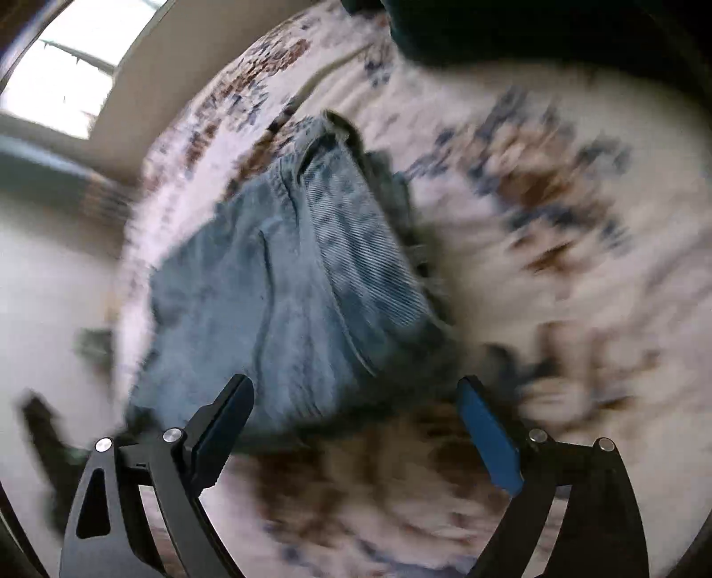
What depth does the camera see the surface at x=516, y=445 at, in cm?
6.1
How far off is the surface at x=524, y=440 from whoever took this picture, in cm?
6.3
Please give distance of the surface at x=192, y=464 from the surface at x=519, y=447. (Unit: cm)
9.2
If I'm looking through this camera, how far away is the surface at x=192, y=464, in cm?
5.6
Compute the norm of the vector from the surface at x=524, y=440 to the surface at x=516, y=445. (Unit: cm)
0.5
